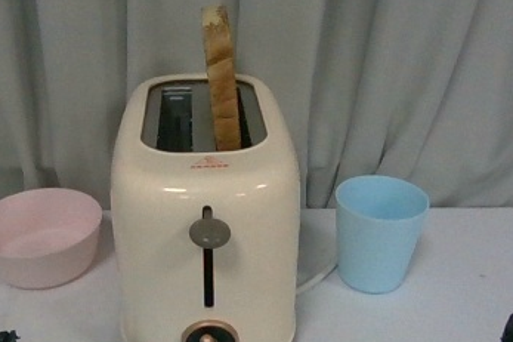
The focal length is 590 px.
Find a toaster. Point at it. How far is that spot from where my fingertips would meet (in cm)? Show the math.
Where the fingertips would meet: pixel (233, 335), depth ≈ 10.0 cm
Toaster: pixel (207, 218), depth ≈ 35.6 cm
Ahead = object depth − fingertip depth = 35.6 − 10.0 = 25.6 cm
Right of the fingertips ≈ 0.4 cm
Down from the fingertips ≈ -1.3 cm
Total distance = √(ahead² + right² + down²) = √(25.6² + 0.4² + (-1.3)²) = 25.6 cm
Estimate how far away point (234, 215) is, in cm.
36.4
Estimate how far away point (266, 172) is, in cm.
37.1
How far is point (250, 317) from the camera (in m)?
0.40
